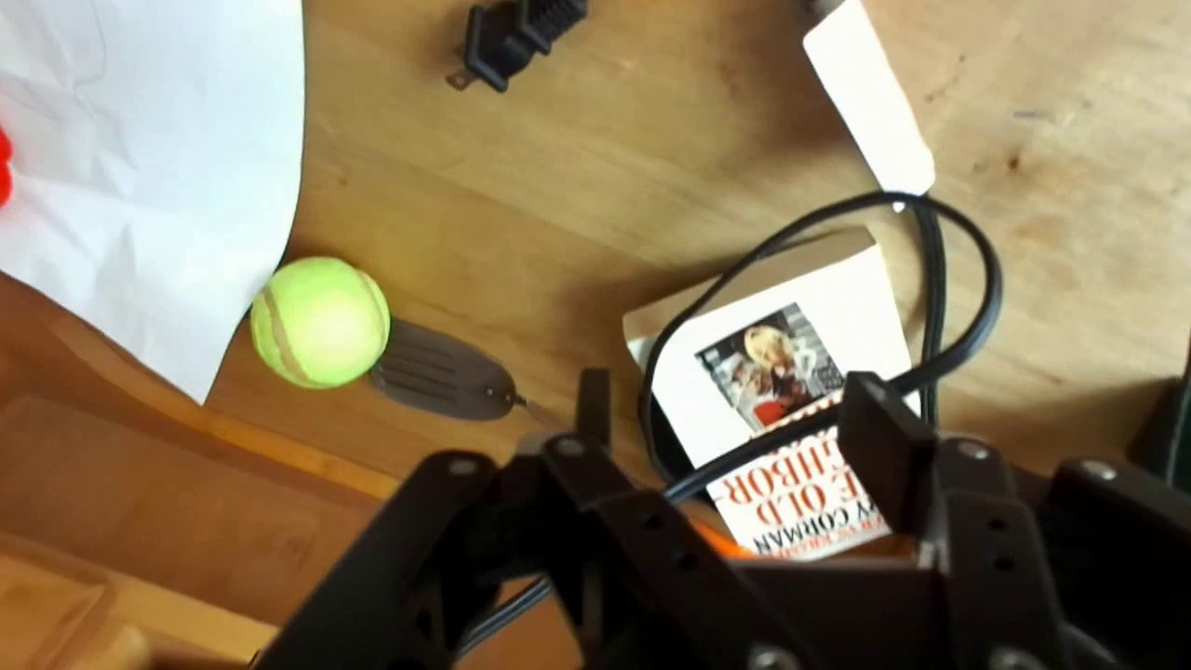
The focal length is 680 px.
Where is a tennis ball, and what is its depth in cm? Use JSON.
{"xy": [320, 308], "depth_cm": 30.5}
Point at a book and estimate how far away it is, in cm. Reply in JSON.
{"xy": [800, 324], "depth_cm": 26.8}
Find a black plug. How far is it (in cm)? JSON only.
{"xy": [502, 57], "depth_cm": 22.9}
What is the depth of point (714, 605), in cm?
7.7
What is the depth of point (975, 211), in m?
0.251
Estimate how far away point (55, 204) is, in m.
0.345
